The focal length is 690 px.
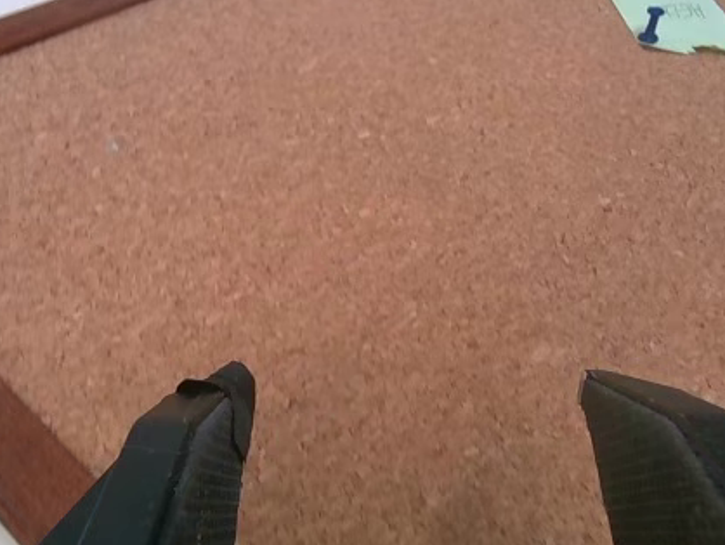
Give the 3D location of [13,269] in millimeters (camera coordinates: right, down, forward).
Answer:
(-87, -1, 169)

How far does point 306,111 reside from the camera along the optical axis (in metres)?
0.225

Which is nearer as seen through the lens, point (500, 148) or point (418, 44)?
point (500, 148)

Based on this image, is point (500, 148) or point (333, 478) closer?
point (333, 478)

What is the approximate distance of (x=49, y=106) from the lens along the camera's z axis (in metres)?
0.215

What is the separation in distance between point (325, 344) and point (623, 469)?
0.082 meters

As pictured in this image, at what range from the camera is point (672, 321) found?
178 mm

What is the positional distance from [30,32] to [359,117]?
11.9 centimetres

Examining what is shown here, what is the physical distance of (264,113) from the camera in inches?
8.74

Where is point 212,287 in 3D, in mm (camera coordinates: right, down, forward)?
(-37, 4, 171)

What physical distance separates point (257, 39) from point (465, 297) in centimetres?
13.4

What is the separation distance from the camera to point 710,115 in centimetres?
24.8

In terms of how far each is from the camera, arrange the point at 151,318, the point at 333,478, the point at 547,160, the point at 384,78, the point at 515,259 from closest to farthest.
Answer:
the point at 333,478 < the point at 151,318 < the point at 515,259 < the point at 547,160 < the point at 384,78

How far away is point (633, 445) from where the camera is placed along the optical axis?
0.295ft

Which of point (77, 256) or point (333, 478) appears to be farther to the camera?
point (77, 256)

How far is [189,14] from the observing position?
0.259 m

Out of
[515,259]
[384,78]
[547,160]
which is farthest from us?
[384,78]

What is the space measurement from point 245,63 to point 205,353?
122 millimetres

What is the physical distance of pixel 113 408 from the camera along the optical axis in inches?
5.74

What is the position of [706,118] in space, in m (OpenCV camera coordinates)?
(0.122, -0.054, 0.246)

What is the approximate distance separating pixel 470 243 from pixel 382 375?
5.2cm

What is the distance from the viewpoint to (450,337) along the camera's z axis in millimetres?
167

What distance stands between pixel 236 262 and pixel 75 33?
0.408 ft
